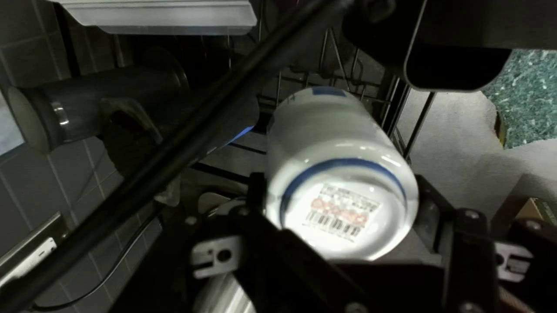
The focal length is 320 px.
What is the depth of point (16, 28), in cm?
29.5
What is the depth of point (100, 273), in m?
0.486
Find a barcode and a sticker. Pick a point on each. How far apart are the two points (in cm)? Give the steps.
Barcode: at (337, 226), depth ≈ 14.7 cm
Sticker: at (341, 209), depth ≈ 14.3 cm
Gap across the image ≈ 0.9 cm
Depth gap = 14.7 - 14.3 = 0.4 cm
Total distance = √(gap across the image² + depth gap²) = √(0.9² + 0.4²) = 1.0 cm
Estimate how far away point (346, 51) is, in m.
0.308
